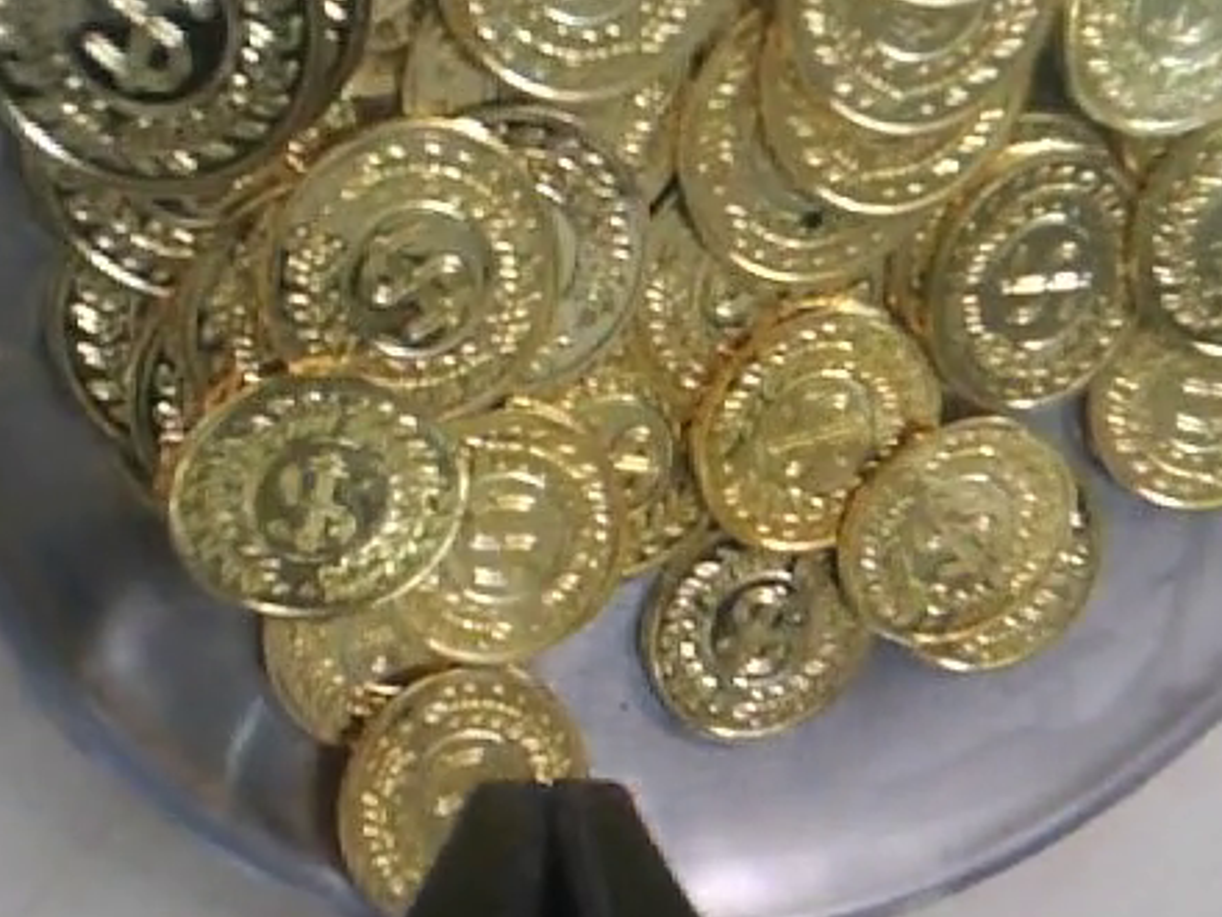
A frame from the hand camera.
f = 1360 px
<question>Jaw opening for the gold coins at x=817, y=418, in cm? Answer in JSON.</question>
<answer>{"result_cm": 3.4}</answer>
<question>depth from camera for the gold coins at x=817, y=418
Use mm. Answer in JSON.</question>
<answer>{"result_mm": 178}</answer>
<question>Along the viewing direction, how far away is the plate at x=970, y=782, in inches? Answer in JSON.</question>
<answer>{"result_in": 8.1}</answer>
